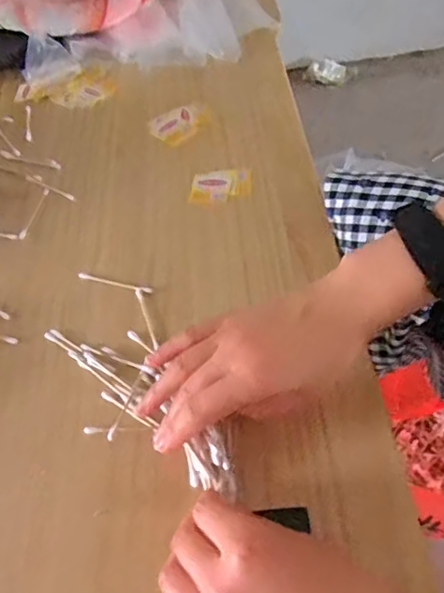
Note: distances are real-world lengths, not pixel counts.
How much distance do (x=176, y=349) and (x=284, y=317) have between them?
0.258ft

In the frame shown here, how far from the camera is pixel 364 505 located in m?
0.35

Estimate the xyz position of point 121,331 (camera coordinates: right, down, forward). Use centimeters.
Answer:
(-8.1, 2.8, 45.6)

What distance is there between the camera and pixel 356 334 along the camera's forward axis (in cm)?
34.1

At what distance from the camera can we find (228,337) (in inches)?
14.12

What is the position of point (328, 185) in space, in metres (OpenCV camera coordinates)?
(0.094, -0.098, 0.503)

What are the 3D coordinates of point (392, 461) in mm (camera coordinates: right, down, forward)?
(112, 108, 370)

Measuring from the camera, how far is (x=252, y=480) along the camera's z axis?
0.36 m

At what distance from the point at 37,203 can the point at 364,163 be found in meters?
0.84

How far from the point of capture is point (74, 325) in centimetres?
46.7

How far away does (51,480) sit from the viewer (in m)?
0.39

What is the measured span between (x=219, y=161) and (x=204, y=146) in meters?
0.03

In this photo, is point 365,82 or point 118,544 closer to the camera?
point 118,544

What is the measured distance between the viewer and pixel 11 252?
53.6 cm

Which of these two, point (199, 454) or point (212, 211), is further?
point (212, 211)

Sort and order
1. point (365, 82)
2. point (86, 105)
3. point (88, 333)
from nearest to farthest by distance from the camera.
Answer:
point (88, 333), point (86, 105), point (365, 82)

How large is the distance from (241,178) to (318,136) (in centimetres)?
126.7

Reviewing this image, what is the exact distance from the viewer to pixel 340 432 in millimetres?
377

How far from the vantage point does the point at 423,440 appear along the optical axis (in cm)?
80.0

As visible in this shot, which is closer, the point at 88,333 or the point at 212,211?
the point at 88,333

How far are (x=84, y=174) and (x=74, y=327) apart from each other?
21.4 centimetres

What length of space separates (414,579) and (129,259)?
1.109 ft

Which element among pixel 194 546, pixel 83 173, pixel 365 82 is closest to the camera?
pixel 194 546
